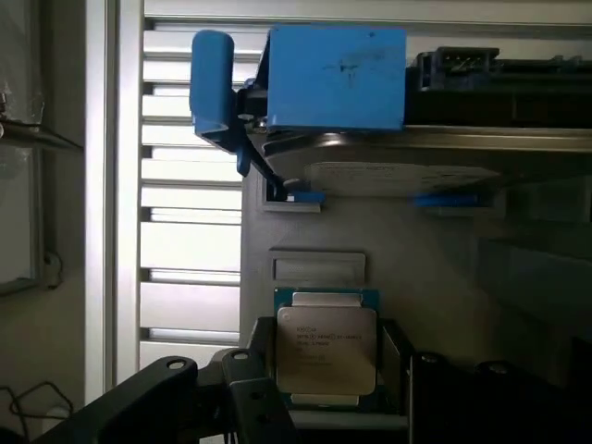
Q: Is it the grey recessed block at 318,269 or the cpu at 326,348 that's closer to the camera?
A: the cpu
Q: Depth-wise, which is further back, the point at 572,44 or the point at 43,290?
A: the point at 43,290
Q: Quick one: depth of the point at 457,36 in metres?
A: 0.222 meters
